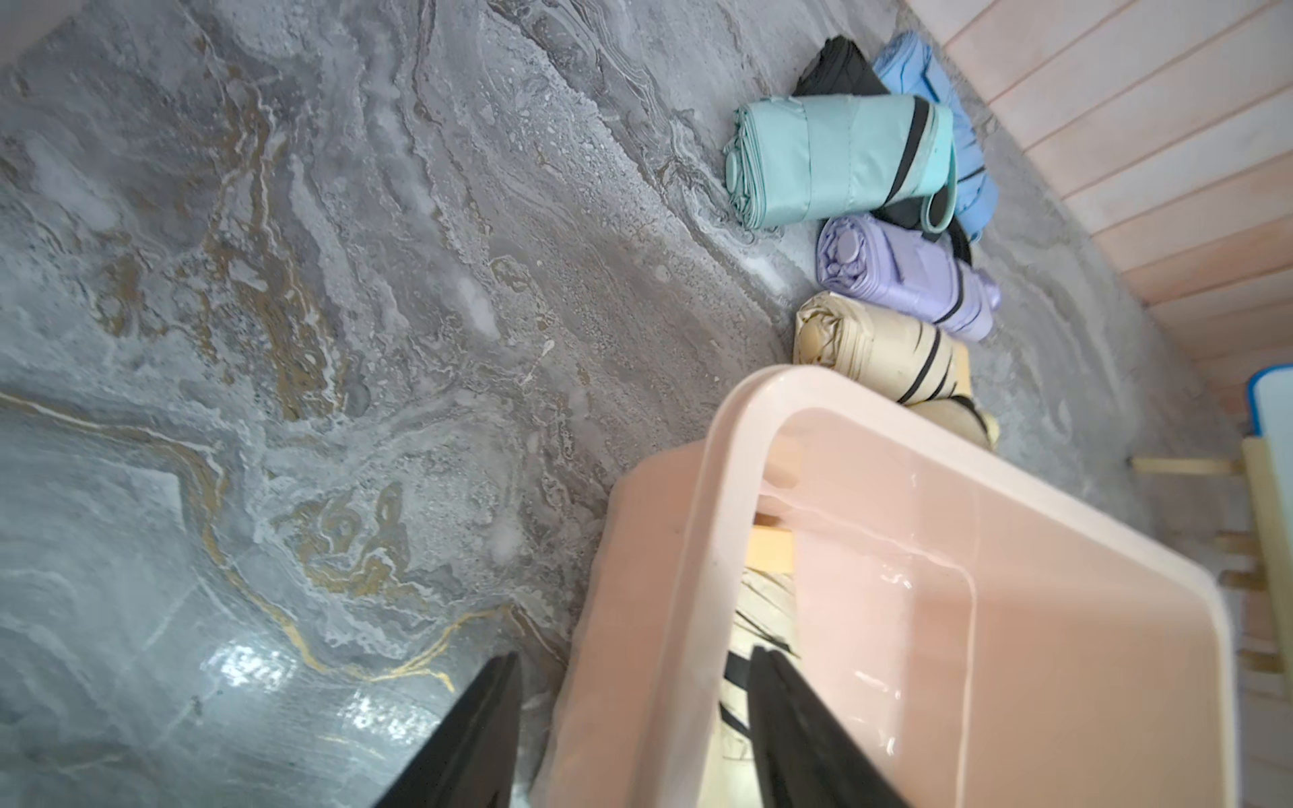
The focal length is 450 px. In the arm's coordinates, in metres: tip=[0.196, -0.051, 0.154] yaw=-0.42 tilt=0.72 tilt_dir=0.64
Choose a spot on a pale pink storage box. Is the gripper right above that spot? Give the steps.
Pale pink storage box: pixel (1017, 641)
Where the gripper would land: (520, 562)
Gap right in the picture ≈ 0.272 m
Gap up in the picture ≈ -0.048 m
Picture right, in the arm's axes = (cos(yaw), sin(yaw)) = (cos(-0.42), sin(-0.42)) = (0.913, -0.408)
Picture up, in the arm's axes = (-sin(yaw), cos(yaw)) = (0.408, 0.913)
Move = gap right * picture right + gap up * picture up = 0.272 * (0.913, -0.408) + (-0.048) * (0.408, 0.913) = (0.229, -0.155) m
New position = tip + move = (0.196, -0.051) + (0.229, -0.155) = (0.425, -0.206) m
Length of the move = sqrt(0.229^2 + (-0.155)^2) = 0.277 m
Lined up (within 0.02 m)? 0.277 >= 0.02, so no
